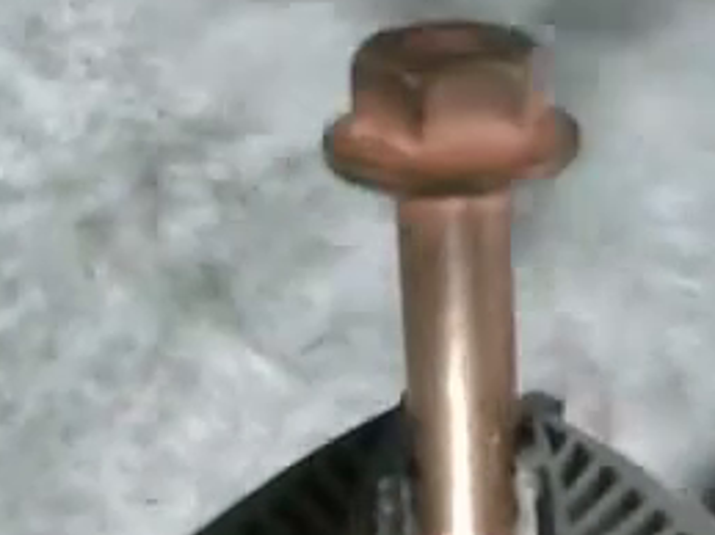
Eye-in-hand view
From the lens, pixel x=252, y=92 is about 145 millimetres away.
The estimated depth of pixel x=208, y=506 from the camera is 170 millimetres.
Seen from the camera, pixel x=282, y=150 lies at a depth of 147 millimetres.
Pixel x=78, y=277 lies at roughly 157 millimetres from the camera.
